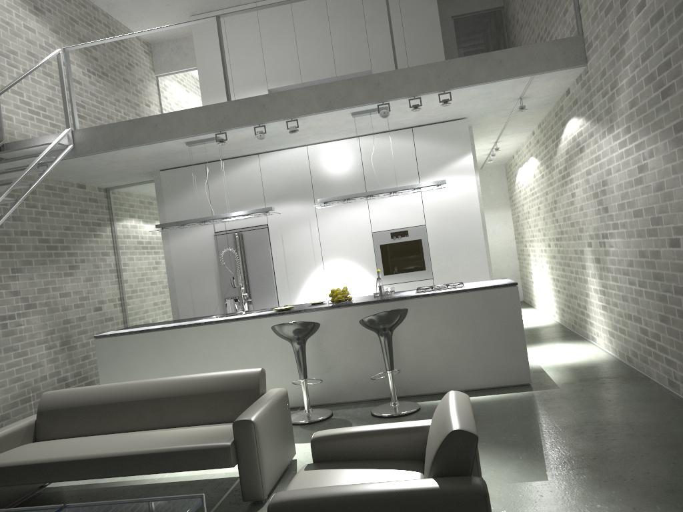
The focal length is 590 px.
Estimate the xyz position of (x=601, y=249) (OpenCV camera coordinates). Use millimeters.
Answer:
(2752, -74, 6266)

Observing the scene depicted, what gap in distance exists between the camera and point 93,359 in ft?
26.6

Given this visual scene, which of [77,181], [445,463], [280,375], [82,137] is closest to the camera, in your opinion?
[445,463]

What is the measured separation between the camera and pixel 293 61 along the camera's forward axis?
1002 centimetres

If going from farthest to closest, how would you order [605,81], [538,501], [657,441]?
1. [605,81]
2. [657,441]
3. [538,501]

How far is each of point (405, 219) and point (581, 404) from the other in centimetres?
351

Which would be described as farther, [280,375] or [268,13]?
[268,13]

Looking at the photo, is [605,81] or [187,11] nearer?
[605,81]

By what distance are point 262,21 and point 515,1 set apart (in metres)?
4.14

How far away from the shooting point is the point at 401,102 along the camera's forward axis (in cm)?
631

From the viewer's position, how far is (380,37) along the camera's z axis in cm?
978

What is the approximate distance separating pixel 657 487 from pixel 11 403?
628 centimetres

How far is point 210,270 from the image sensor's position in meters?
8.07

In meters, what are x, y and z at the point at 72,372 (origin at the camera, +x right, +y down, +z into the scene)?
(-3.46, 1.50, 7.60)

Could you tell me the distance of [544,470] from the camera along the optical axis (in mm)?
3542

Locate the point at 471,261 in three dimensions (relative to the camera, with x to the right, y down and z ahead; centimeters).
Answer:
(165, 7, 752)

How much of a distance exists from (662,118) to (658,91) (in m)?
0.19

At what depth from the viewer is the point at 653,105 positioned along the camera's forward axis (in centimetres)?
434

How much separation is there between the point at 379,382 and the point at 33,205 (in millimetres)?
4809

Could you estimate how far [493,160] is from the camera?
11.9m

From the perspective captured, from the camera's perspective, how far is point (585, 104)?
609 cm

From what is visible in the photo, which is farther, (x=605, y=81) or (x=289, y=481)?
(x=605, y=81)

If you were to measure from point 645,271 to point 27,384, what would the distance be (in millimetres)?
6558
